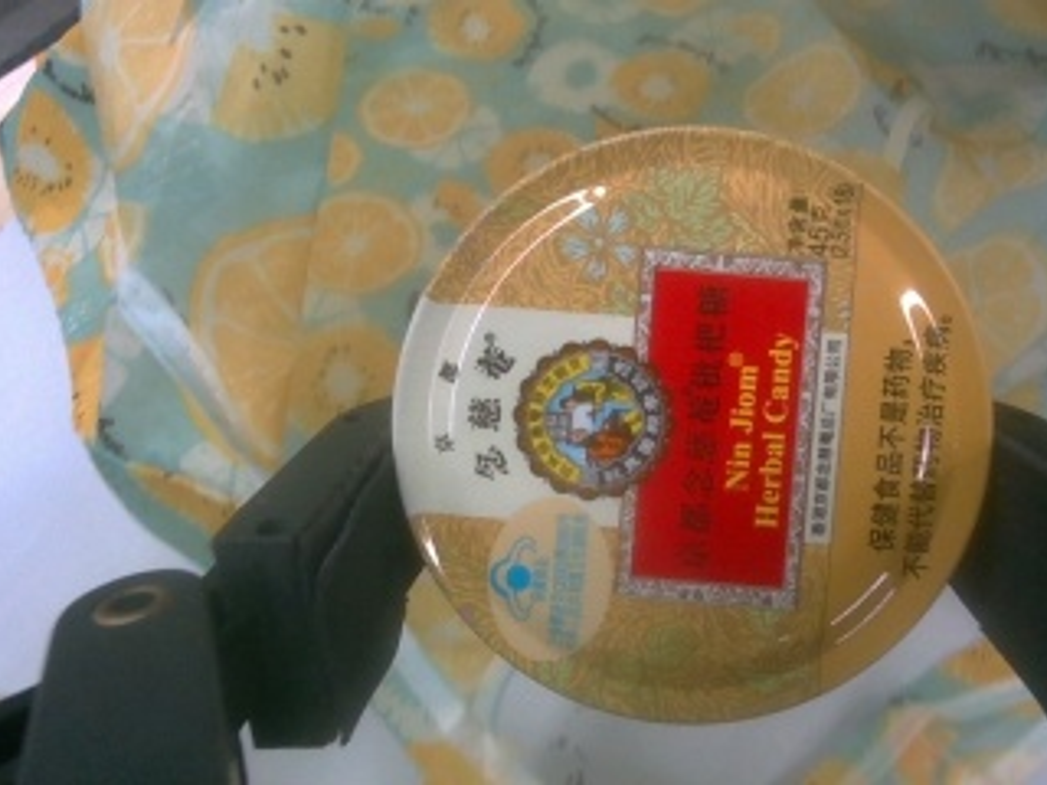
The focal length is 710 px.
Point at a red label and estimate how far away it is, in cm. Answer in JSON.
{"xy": [731, 318], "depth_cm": 7.3}
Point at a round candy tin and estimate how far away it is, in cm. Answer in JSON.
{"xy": [692, 394], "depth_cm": 7.3}
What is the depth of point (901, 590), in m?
0.076
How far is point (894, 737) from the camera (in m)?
0.217
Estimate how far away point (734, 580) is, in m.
0.075
